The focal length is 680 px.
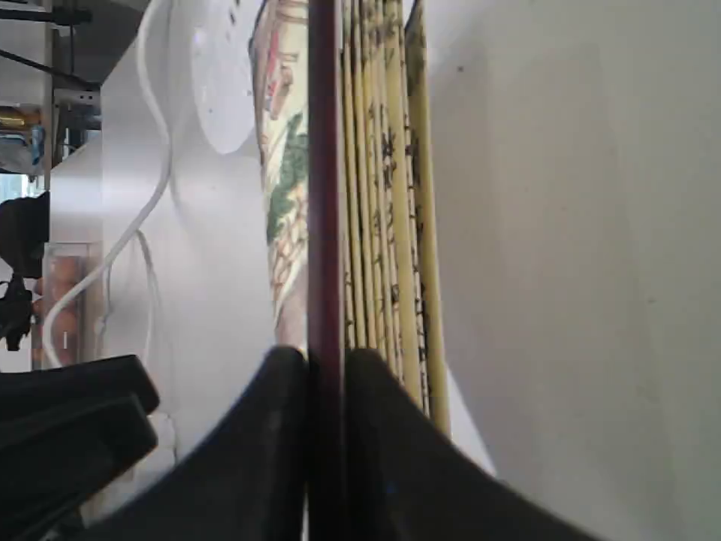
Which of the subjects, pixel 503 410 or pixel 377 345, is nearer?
pixel 377 345

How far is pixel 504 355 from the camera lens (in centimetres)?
20.3

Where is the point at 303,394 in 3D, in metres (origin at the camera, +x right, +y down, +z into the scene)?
(-0.009, 0.019, 0.107)

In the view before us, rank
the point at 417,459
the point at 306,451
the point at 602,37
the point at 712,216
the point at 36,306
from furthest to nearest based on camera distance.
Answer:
the point at 36,306
the point at 602,37
the point at 712,216
the point at 306,451
the point at 417,459

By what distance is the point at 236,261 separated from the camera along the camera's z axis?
1.396 ft

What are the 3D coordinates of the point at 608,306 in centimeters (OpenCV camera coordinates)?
(5.8, 0.8, 16.5)

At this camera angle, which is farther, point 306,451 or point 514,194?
point 514,194

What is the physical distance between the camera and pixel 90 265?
1.119 meters

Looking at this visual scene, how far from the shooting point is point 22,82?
237.3 cm

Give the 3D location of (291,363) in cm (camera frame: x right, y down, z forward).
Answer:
(-1.1, 1.5, 10.8)

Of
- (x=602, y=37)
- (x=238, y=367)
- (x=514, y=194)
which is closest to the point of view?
(x=602, y=37)

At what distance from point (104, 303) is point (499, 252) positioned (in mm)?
875

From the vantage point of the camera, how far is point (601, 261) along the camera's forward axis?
167 millimetres

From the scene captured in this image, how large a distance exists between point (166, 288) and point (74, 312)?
716 mm

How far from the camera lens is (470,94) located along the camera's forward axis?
0.210 meters

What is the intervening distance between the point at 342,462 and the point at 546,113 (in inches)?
4.67

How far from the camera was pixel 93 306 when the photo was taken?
108.1 cm

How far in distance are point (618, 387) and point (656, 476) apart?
0.020 meters

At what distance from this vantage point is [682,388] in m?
0.149

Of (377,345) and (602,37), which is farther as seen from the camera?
(602,37)

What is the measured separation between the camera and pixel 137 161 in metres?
0.715

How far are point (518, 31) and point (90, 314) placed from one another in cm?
104.2

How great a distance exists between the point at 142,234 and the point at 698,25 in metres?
0.632
